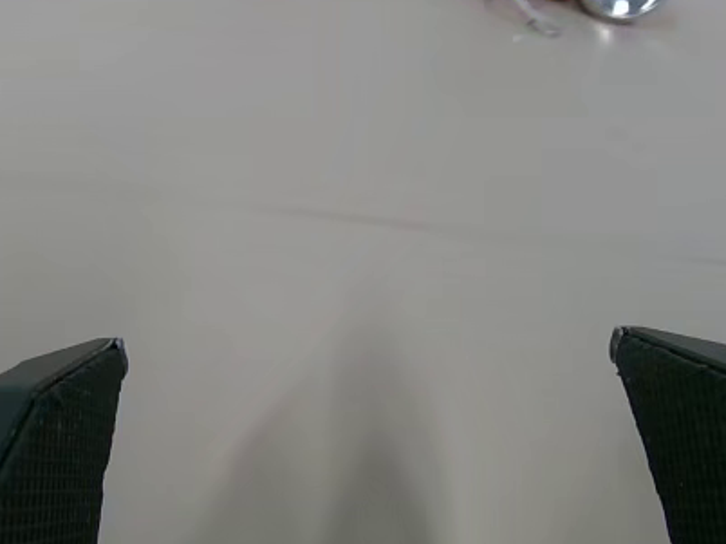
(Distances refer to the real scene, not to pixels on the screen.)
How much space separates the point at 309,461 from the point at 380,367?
1.38 inches

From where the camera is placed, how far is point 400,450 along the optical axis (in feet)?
0.50

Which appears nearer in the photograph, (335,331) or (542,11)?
(335,331)

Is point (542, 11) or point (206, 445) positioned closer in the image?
point (206, 445)

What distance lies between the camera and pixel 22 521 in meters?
0.06

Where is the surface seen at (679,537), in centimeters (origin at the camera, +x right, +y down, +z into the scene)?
(3.8, 3.2, 8.5)

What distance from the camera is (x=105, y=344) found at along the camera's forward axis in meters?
0.09

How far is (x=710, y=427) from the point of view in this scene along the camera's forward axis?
0.08 m

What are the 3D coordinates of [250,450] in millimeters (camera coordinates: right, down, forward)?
(-23, 36, 142)

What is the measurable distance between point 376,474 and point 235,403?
3.3 centimetres

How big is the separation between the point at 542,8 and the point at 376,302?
0.31 metres

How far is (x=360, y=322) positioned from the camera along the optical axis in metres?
0.18

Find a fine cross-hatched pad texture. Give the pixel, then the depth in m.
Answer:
[38, 503], 0.066 m

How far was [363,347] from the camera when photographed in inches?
6.91

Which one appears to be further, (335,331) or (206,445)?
(335,331)

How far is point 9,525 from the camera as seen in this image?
0.199 feet

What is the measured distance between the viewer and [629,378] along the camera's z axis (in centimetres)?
10.0

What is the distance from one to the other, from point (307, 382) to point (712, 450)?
3.83 inches
